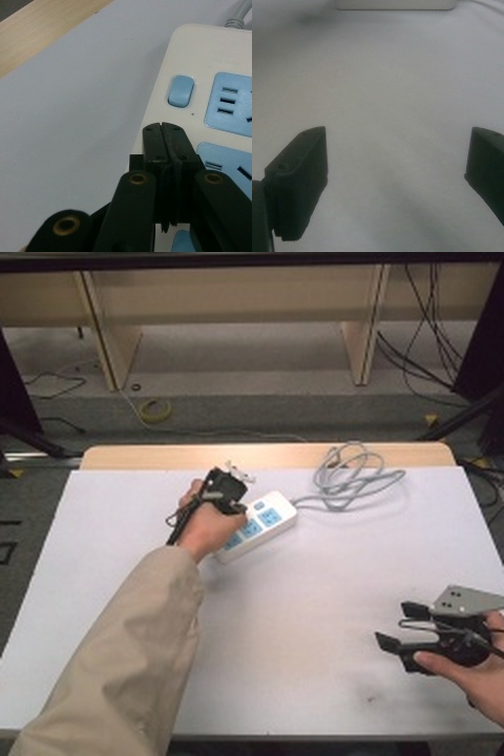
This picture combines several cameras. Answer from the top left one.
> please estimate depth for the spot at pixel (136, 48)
18.4 centimetres
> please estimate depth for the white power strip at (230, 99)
11.6 centimetres
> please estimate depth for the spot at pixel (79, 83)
18.2 centimetres
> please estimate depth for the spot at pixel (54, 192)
15.1 centimetres
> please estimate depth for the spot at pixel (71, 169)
15.5 centimetres
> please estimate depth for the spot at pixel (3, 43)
25.4 centimetres
